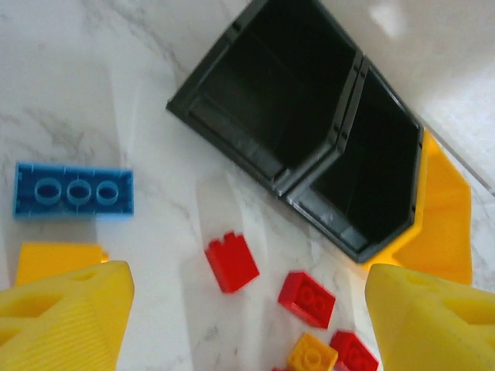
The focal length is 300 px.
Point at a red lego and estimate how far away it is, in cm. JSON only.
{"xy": [230, 263], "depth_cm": 23.7}
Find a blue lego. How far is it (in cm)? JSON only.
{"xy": [73, 191], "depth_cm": 18.5}
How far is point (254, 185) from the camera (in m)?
0.290
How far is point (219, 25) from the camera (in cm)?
31.8
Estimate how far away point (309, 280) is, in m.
0.269
